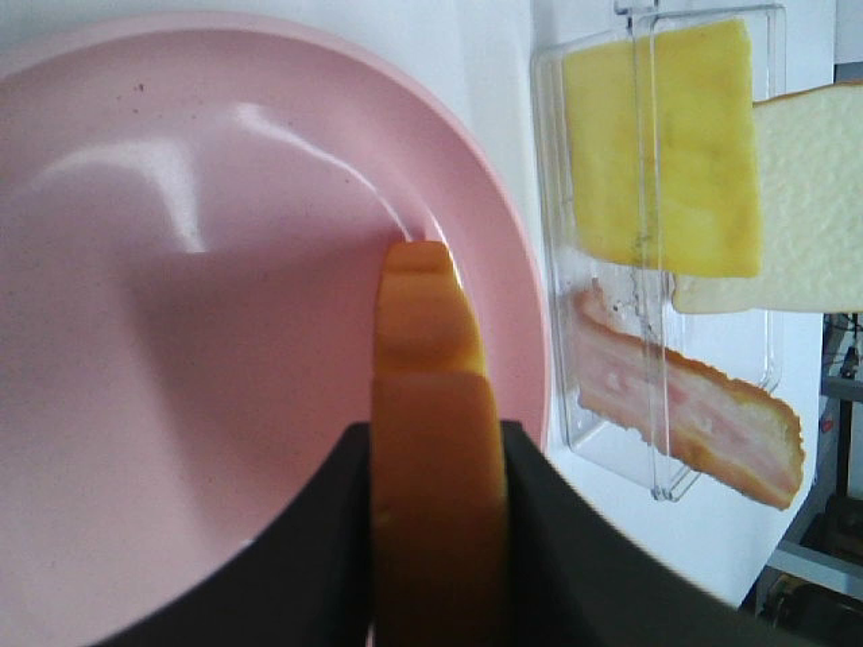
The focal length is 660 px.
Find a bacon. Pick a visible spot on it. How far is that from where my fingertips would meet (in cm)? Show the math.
Where the fingertips would meet: at (428, 468), depth ≈ 12.1 cm
Bacon: at (732, 432), depth ≈ 24.0 cm
Ahead = object depth − fingertip depth = 24.0 − 12.1 = 11.9 cm
Right of the fingertips ≈ 10.9 cm
Down from the fingertips ≈ 1.8 cm
Straight-line distance = √(ahead² + right² + down²) = √(11.9² + 10.9² + 1.8²) = 16.2 cm
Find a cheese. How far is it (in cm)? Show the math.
Position in the image: (699, 228)
Edges: (655, 37), (669, 270)
Apparent size = √((669 − 655)² + (270 − 37)²) = 233 px
Real size ≈ 7.9 cm
Distance = focal length × real size / apparent size = 660 × 7.9 / 233 = 22.4 cm
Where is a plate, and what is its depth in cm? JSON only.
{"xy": [213, 174], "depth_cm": 16.2}
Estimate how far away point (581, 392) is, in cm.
29.3
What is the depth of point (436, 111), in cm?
17.6
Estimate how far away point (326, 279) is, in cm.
19.1
